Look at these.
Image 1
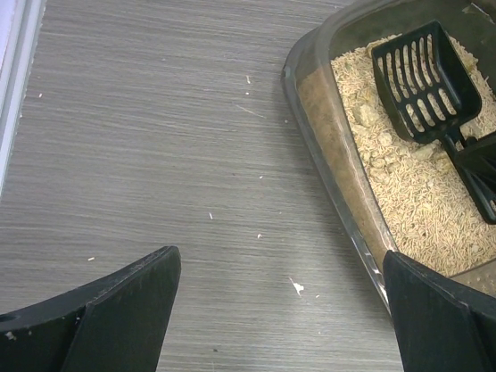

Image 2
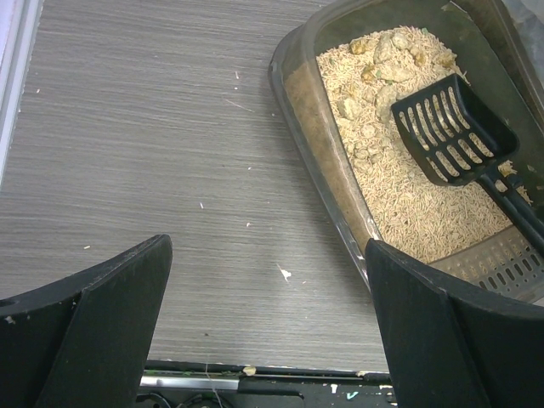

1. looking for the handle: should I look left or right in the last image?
Right
